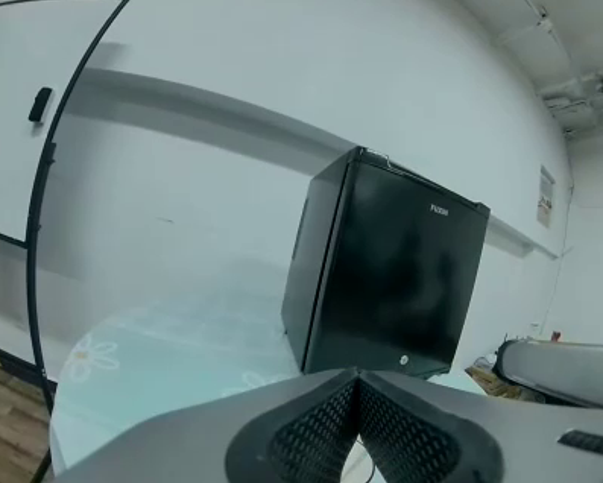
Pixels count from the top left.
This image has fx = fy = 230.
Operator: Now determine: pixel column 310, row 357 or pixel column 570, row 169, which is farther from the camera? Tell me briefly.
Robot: Pixel column 570, row 169, I'd say.
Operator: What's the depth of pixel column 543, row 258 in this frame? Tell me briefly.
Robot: Maybe 1.463 meters.
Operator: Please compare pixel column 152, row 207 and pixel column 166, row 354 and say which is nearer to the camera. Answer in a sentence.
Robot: That would be pixel column 166, row 354.
